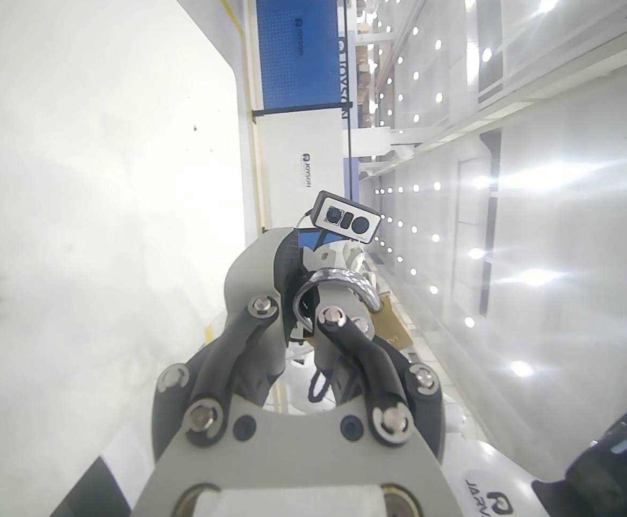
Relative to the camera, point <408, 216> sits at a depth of 22.7ft.
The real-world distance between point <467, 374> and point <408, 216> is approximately 12.8ft.
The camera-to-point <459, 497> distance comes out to 1.2ft.
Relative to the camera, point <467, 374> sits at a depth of 16.0ft.
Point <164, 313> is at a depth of 1.2ft.
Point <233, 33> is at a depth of 7.9ft.
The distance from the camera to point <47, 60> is 0.6ft.
